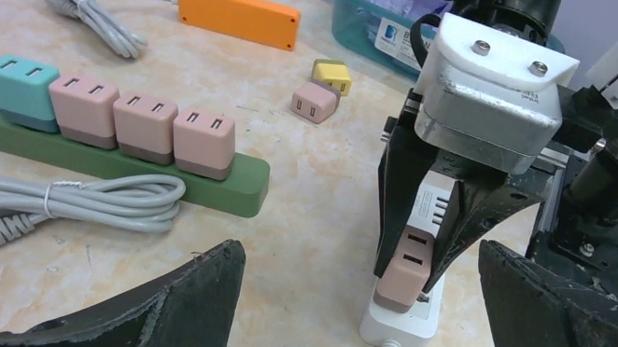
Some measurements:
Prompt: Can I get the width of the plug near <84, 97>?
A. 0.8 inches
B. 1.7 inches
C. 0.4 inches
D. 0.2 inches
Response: B.

